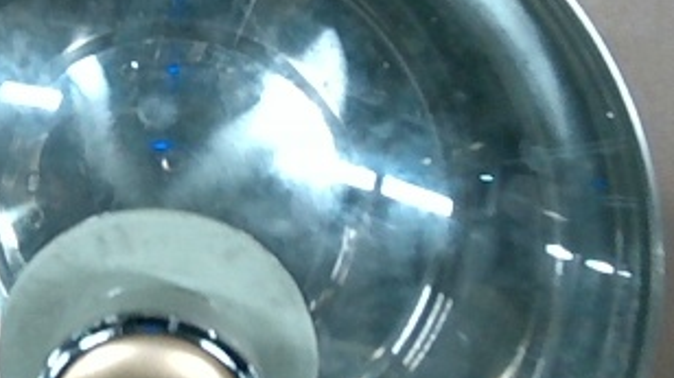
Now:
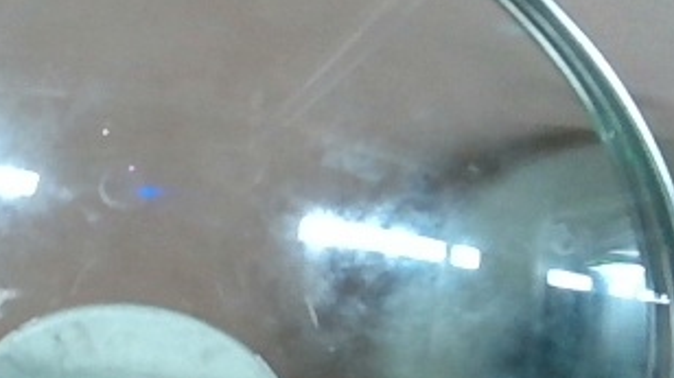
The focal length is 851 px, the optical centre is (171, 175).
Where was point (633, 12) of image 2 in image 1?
out of view
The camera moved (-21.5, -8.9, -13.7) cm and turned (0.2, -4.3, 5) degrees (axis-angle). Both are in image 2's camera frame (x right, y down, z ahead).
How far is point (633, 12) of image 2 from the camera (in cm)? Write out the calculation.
In image 1: out of view, so can't triangulate
Depth by eye ~ 43.8 cm
